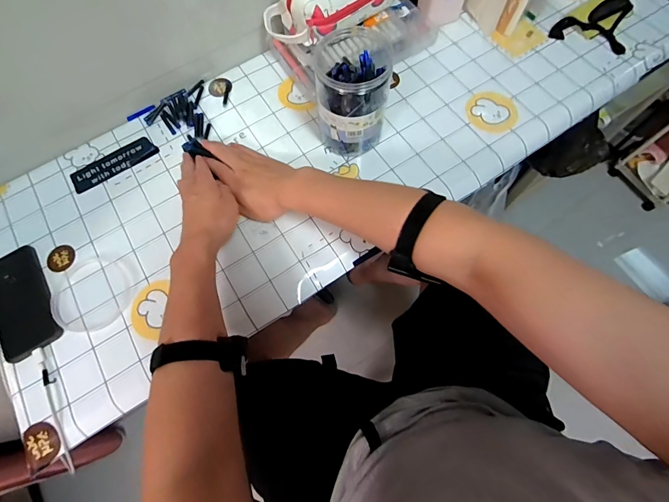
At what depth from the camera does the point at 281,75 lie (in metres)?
0.62

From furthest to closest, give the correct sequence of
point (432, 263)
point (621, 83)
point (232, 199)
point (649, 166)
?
point (649, 166) → point (621, 83) → point (232, 199) → point (432, 263)

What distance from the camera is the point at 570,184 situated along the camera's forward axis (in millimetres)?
1489

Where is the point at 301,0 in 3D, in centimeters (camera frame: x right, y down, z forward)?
(-4.9, -36.3, 50.0)

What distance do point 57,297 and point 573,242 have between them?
1.81 metres

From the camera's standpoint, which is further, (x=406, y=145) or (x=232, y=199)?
(x=406, y=145)

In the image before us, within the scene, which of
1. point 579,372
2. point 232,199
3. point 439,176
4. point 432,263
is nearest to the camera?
point 579,372

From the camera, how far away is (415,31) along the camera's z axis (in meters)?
0.61

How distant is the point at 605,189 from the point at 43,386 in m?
1.78

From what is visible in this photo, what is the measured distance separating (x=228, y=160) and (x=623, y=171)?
4.965 feet

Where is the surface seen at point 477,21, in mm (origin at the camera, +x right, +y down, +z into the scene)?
(258, -420, 647)

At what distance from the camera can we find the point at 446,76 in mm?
613

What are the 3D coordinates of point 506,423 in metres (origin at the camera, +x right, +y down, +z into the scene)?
(0.193, 0.194, 0.433)

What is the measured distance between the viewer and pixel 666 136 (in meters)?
1.25

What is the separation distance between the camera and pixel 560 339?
0.29 meters

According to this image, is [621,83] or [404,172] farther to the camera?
[621,83]

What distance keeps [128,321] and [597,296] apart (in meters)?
0.52

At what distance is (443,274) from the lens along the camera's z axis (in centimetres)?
38.7

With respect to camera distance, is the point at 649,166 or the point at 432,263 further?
the point at 649,166

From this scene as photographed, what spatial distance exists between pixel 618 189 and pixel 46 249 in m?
1.77

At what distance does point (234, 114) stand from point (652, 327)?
582 mm

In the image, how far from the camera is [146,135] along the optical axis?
580mm

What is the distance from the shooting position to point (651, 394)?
247 millimetres
